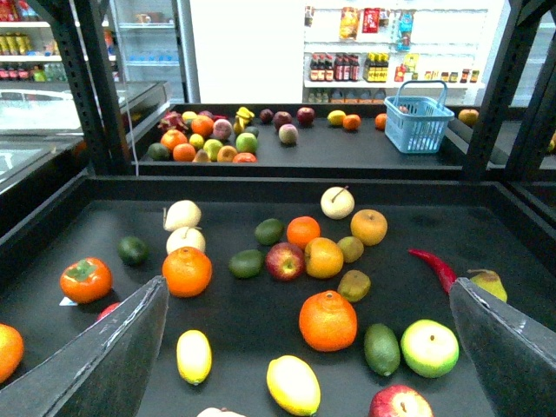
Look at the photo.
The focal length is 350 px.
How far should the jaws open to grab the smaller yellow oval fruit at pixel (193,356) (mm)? Roughly 55 mm
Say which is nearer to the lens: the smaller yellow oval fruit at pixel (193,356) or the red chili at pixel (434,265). The smaller yellow oval fruit
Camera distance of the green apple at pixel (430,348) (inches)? Roughly 20.4 in
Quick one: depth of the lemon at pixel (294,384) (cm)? Roughly 48.9 cm
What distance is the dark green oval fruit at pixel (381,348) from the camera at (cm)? Roughly 53.3 cm
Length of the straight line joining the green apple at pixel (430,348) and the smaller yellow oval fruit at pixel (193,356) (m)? Roughly 0.361 m
